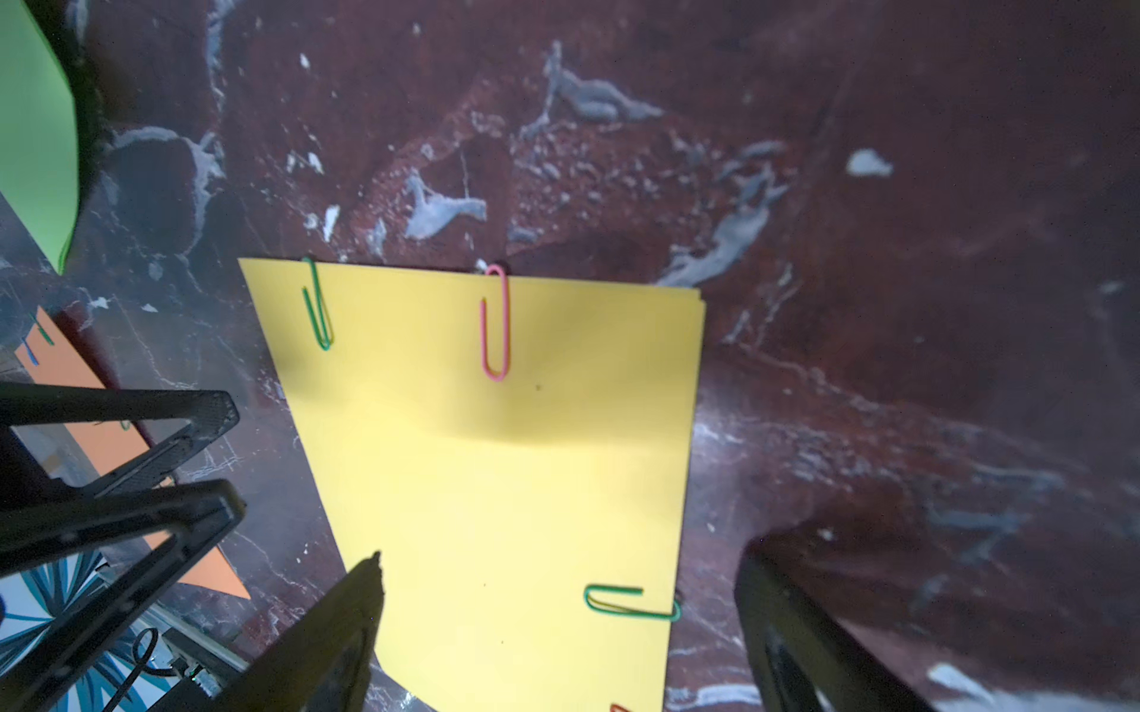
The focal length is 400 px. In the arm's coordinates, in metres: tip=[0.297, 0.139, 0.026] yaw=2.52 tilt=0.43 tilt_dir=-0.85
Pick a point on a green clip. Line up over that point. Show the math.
Green clip: at (599, 606)
Going straight down, the gripper lands at: (590, 522)
Error right in the image ≈ 0.004 m
Error up in the image ≈ -0.031 m
Image right, in the arm's axes = (cos(yaw), sin(yaw)) = (cos(2.52), sin(2.52)) = (-0.813, 0.582)
Image up, in the arm's axes = (-sin(yaw), cos(yaw)) = (-0.582, -0.813)
Move = error right × image right + error up × image up = 0.004 × (-0.813, 0.582) + (-0.031) × (-0.582, -0.813) = (0.015, 0.028) m
New position = tip + move = (0.297, 0.139) + (0.015, 0.028) = (0.312, 0.167) m
Distance to move = √(0.015² + 0.028²) = 0.032 m
Already lined up (within 0.02 m)? 0.032 ≥ 0.02, so no
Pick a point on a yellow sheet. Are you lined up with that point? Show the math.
Yellow sheet: at (512, 488)
Going straight down, the gripper lands at: (590, 522)
Error right in the image ≈ -0.024 m
Error up in the image ≈ 0.003 m
Image right, in the arm's axes = (cos(yaw), sin(yaw)) = (cos(2.52), sin(2.52)) = (-0.813, 0.582)
Image up, in the arm's axes = (-sin(yaw), cos(yaw)) = (-0.582, -0.813)
Move = error right × image right + error up × image up = -0.024 × (-0.813, 0.582) + 0.003 × (-0.582, -0.813) = (0.018, -0.016) m
New position = tip + move = (0.297, 0.139) + (0.018, -0.016) = (0.315, 0.123) m
Distance to move = √(0.018² + (-0.016)²) = 0.024 m
Lined up (within 0.02 m)? 0.024 ≥ 0.02, so no
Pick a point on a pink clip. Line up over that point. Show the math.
Pink clip: at (493, 270)
Going straight down, the gripper lands at: (590, 522)
Error right in the image ≈ -0.026 m
Error up in the image ≈ 0.064 m
Image right, in the arm's axes = (cos(yaw), sin(yaw)) = (cos(2.52), sin(2.52)) = (-0.813, 0.582)
Image up, in the arm's axes = (-sin(yaw), cos(yaw)) = (-0.582, -0.813)
Move = error right × image right + error up × image up = -0.026 × (-0.813, 0.582) + 0.064 × (-0.582, -0.813) = (-0.016, -0.067) m
New position = tip + move = (0.297, 0.139) + (-0.016, -0.067) = (0.281, 0.072) m
Distance to move = √((-0.016)² + (-0.067)²) = 0.069 m
Already lined up (within 0.02 m)? 0.069 ≥ 0.02, so no
